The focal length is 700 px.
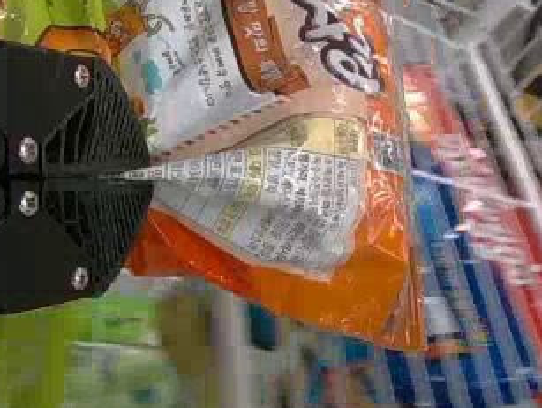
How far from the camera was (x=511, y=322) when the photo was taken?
43.5 cm

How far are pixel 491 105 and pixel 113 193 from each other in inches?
17.77

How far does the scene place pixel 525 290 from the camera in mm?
447

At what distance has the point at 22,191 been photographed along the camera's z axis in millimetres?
133

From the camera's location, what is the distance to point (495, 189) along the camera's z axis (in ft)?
1.59

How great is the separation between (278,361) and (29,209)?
0.38m

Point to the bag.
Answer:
[189, 20]

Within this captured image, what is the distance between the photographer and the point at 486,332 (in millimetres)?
431

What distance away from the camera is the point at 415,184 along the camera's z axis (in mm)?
483

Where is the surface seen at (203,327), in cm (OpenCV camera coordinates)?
(-4.9, 9.5, 55.4)

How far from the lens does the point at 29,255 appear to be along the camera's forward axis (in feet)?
0.45

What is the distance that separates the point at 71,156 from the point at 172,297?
1.533 ft

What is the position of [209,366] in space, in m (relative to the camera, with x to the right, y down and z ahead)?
(-0.044, 0.122, 0.541)

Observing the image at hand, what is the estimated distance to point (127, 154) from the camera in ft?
0.52
